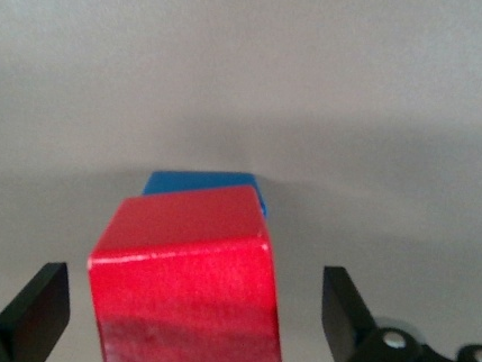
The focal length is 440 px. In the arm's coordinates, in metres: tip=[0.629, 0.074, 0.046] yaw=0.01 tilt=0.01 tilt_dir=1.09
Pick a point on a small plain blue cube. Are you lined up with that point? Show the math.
Small plain blue cube: at (164, 181)
Spot straight below the gripper: (200, 277)
Offset right in the image ≈ -0.018 m
Offset up in the image ≈ 0.028 m
Image right, in the arm's axes = (cos(yaw), sin(yaw)) = (cos(0.01), sin(0.01)) = (1.000, 0.010)
Image up, in the arm's axes = (-sin(yaw), cos(yaw)) = (-0.010, 1.000)
Move = offset right × image right + offset up × image up = -0.018 × (1.000, 0.010) + 0.028 × (-0.010, 1.000) = (-0.018, 0.028) m
Goal = tip + move = (0.629, 0.074) + (-0.018, 0.028) = (0.611, 0.102) m
Length of the move = √((-0.018)² + 0.028²) = 0.033 m
Lined up (within 0.02 m)? 0.033 ≥ 0.02, so no
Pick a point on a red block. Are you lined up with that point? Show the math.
Red block: at (182, 277)
Spot straight below the gripper: (200, 277)
Offset right in the image ≈ -0.003 m
Offset up in the image ≈ 0.018 m
Image right, in the arm's axes = (cos(yaw), sin(yaw)) = (cos(0.01), sin(0.01)) = (1.000, 0.010)
Image up, in the arm's axes = (-sin(yaw), cos(yaw)) = (-0.010, 1.000)
Move = offset right × image right + offset up × image up = -0.003 × (1.000, 0.010) + 0.018 × (-0.010, 1.000) = (-0.003, 0.018) m
Goal = tip + move = (0.629, 0.074) + (-0.003, 0.018) = (0.626, 0.092) m
Length of the move = √((-0.003)² + 0.018²) = 0.018 m
Lined up (within 0.02 m)? 0.018 < 0.02, so yes
